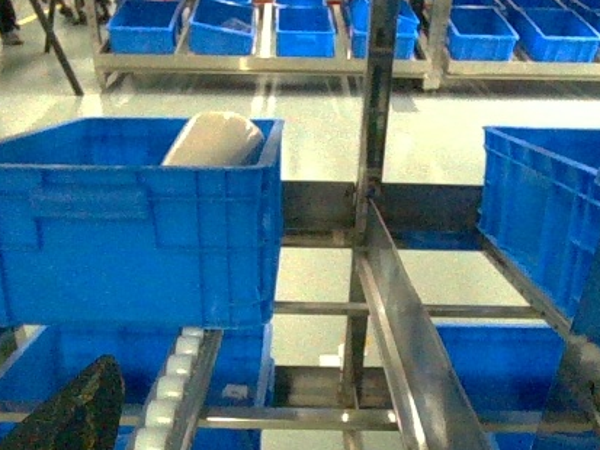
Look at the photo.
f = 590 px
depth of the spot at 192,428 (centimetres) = 48
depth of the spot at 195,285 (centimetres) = 55
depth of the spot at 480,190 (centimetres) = 93
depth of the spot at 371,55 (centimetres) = 87
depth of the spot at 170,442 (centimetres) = 43
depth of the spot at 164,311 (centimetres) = 56
